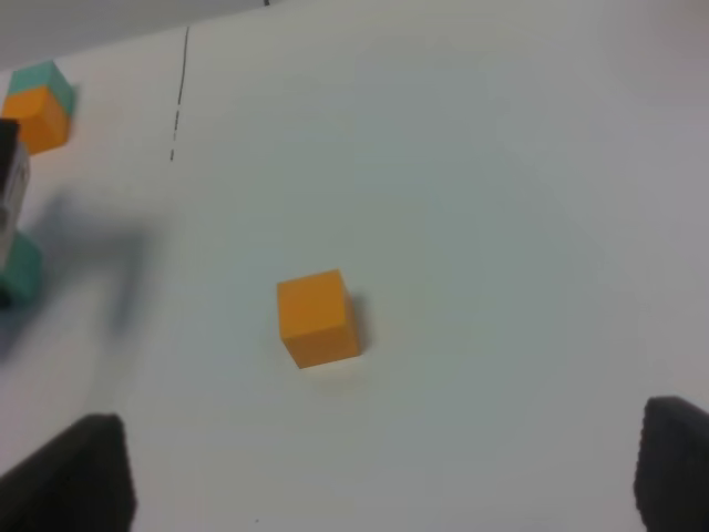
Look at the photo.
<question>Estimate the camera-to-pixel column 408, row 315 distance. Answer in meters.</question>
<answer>0.419 m</answer>
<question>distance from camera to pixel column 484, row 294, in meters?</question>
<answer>0.418 m</answer>
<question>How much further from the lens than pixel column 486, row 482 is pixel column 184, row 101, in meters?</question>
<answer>0.276 m</answer>
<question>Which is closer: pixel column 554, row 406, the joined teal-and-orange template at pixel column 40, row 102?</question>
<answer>pixel column 554, row 406</answer>
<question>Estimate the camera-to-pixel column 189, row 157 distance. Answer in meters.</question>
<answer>0.564 m</answer>
